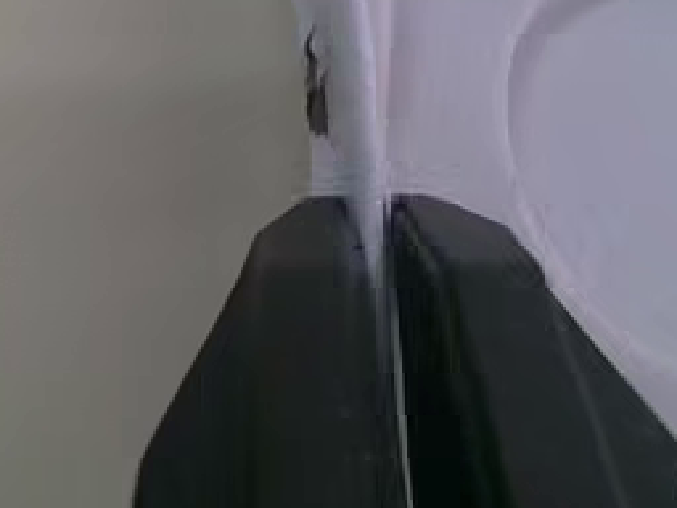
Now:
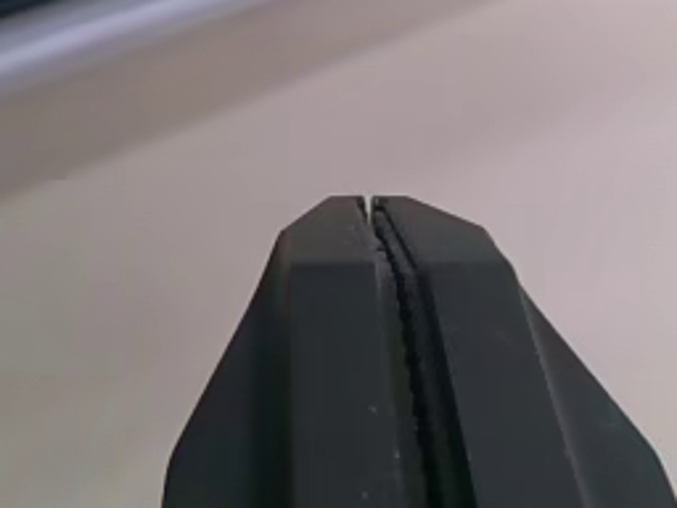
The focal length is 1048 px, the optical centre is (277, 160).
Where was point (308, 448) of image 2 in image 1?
on the gripper
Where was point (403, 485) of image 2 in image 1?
on the gripper
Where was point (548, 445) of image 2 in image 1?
on the gripper
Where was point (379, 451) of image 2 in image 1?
on the gripper
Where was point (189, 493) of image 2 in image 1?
on the gripper
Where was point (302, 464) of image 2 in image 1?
on the gripper
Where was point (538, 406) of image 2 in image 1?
on the gripper
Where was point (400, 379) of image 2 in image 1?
on the gripper
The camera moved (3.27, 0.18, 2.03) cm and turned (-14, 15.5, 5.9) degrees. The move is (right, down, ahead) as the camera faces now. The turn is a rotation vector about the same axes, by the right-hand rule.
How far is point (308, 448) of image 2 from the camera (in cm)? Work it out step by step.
Same point in image 1: it moves with the camera, so can't triangulate
Depth by eye ≈ 6.3 cm
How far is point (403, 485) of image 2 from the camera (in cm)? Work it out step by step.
Same point in image 1: it moves with the camera, so can't triangulate
Depth by eye ≈ 6.1 cm
